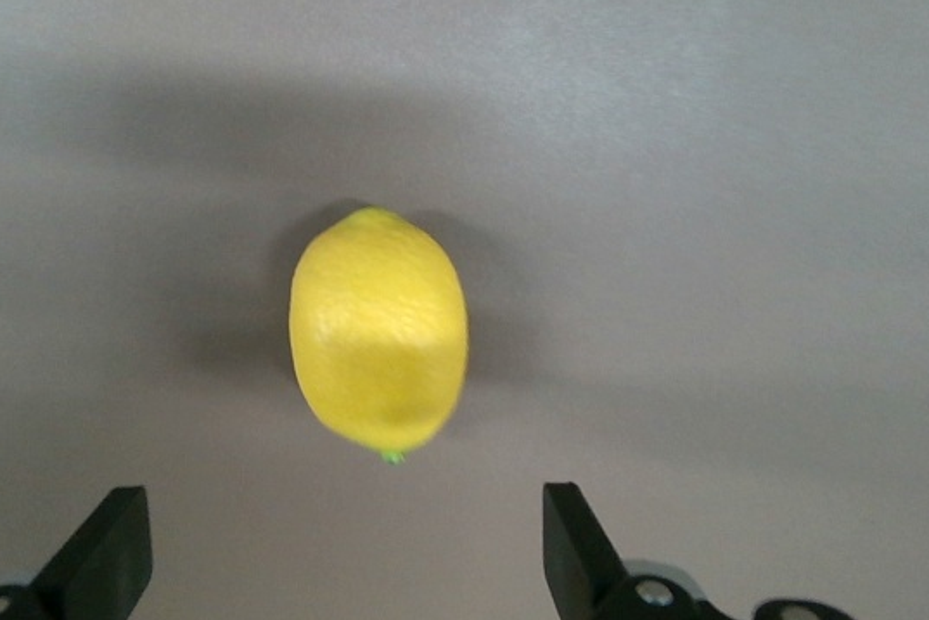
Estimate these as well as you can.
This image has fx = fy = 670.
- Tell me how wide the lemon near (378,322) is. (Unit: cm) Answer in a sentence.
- The lemon near (378,322) measures 6.0cm across.
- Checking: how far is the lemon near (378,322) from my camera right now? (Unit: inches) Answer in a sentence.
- The z-distance from the camera to the lemon near (378,322) is 8.4in.
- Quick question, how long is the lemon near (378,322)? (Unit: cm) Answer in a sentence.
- The actual length of the lemon near (378,322) is close to 8.5cm.
